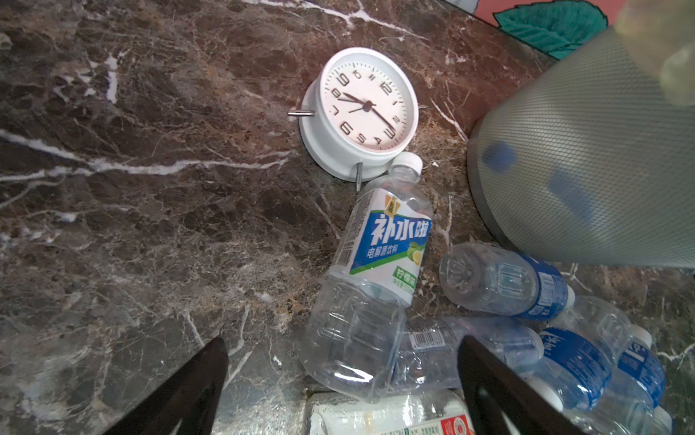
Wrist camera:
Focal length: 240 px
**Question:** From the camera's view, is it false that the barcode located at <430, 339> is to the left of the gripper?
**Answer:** yes

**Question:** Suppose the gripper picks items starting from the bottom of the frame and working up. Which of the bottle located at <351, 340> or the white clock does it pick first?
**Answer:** the bottle

